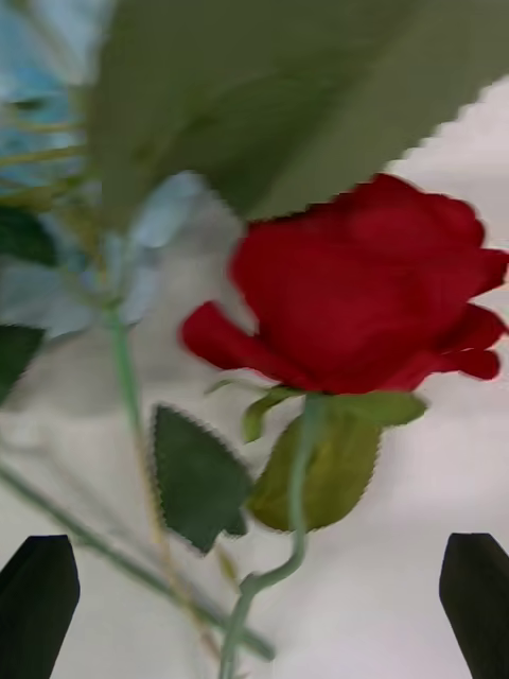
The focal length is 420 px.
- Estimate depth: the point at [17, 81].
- about 6.1 in
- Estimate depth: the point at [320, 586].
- about 7.7 in
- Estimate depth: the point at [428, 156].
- about 6.0 in
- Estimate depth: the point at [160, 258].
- about 6.9 in
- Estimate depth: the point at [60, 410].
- about 7.7 in
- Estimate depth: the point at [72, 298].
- about 7.2 in
